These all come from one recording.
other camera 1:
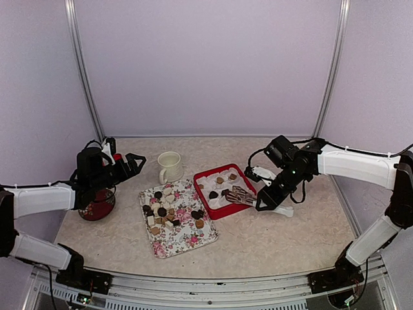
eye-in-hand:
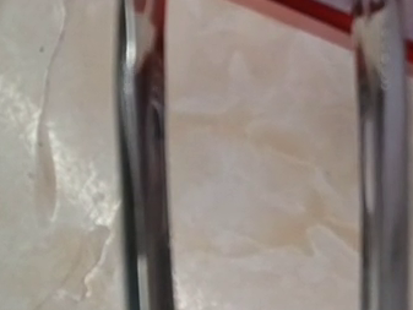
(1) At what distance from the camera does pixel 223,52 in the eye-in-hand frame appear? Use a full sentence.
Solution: Pixel 223,52 in the eye-in-hand frame is at a depth of 18.4 cm.
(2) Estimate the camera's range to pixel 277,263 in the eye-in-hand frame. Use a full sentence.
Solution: Relative to the camera, pixel 277,263 in the eye-in-hand frame sits at a depth of 18.7 cm.
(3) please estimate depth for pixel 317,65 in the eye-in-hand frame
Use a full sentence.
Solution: Looking through the camera, pixel 317,65 in the eye-in-hand frame is about 17.7 cm away.
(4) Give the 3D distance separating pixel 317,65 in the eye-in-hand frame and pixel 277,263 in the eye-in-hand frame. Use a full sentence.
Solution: The direct distance between pixel 317,65 in the eye-in-hand frame and pixel 277,263 in the eye-in-hand frame works out to 6.1 cm.
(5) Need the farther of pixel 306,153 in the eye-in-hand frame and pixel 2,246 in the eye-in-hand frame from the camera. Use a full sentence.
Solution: Out of pixel 306,153 in the eye-in-hand frame and pixel 2,246 in the eye-in-hand frame, the one further from the camera is pixel 2,246 in the eye-in-hand frame.
